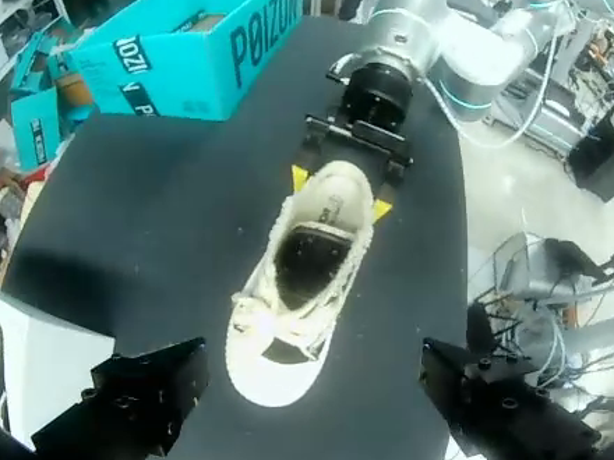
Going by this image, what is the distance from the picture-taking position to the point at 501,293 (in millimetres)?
895

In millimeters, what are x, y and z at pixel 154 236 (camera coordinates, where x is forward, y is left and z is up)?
(329, 188, -6)

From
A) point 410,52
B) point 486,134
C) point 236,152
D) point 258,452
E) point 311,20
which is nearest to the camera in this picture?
point 258,452

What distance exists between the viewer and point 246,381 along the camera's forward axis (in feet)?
0.751

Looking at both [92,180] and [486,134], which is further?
[486,134]

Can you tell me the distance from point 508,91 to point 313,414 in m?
2.300

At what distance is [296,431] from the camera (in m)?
0.245

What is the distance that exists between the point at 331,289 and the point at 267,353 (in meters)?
0.077

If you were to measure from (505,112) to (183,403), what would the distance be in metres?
2.096

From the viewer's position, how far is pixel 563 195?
4.435 ft

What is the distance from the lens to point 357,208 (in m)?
0.318

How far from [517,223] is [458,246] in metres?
1.256

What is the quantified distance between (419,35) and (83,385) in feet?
1.902

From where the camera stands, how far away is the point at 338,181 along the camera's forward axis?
0.328 metres

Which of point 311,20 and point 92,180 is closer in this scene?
point 92,180

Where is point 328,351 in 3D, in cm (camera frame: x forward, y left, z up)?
(28.3, -2.2, -12.4)

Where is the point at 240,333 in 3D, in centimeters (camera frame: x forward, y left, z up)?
(22.9, 5.5, -8.5)

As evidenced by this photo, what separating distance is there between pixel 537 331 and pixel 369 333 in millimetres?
888

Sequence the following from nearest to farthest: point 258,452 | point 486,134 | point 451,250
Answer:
point 258,452 < point 451,250 < point 486,134

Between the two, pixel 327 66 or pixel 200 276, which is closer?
pixel 200 276

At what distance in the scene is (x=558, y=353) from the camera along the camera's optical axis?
2.024 feet

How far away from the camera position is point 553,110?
1.256m

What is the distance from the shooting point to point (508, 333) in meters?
0.841
